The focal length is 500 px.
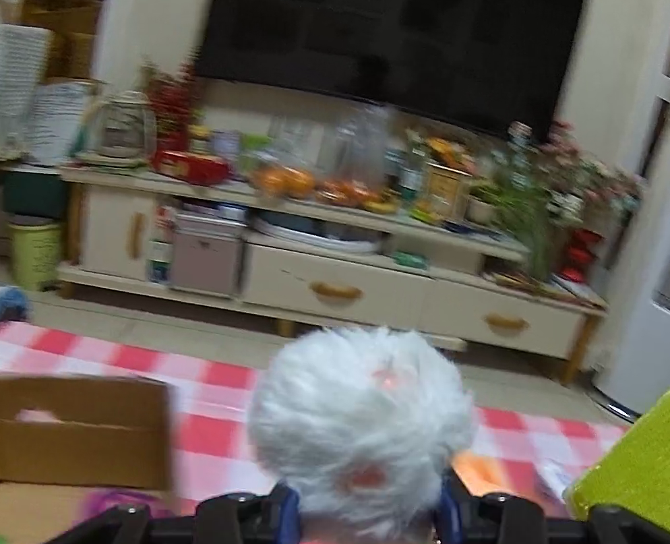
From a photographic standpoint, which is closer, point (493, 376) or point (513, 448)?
point (513, 448)

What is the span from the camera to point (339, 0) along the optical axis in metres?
1.372

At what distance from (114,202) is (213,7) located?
26.18 inches

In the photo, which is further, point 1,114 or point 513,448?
point 1,114

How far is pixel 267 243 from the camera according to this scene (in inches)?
53.68

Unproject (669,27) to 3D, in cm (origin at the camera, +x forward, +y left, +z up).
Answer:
(133.4, -113.1, 93.1)

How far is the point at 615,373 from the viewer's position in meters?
1.412

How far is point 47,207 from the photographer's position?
1387mm

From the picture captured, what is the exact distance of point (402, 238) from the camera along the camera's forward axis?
1415 mm

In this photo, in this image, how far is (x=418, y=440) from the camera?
112mm

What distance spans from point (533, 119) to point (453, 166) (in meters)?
0.311

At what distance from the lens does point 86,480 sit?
1.042ft

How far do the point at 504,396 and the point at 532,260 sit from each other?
419 millimetres

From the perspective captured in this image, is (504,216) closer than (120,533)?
No

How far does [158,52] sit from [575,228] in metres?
1.492

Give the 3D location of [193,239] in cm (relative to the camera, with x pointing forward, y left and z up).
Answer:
(134.7, 38.7, 9.6)

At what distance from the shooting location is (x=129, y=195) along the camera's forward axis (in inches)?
52.75

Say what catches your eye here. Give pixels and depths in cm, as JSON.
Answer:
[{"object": "cardboard box", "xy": [39, 444], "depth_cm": 29.7}, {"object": "white fluffy pompom", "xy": [362, 424], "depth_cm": 11.5}]
